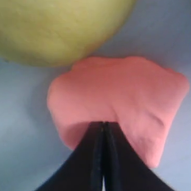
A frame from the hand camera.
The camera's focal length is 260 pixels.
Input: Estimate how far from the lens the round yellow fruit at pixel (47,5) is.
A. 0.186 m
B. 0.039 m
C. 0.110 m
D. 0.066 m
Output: D
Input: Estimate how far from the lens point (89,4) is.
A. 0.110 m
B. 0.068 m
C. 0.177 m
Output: B
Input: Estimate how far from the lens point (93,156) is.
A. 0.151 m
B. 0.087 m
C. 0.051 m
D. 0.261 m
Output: B
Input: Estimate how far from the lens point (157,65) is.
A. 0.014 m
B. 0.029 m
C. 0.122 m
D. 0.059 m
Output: C
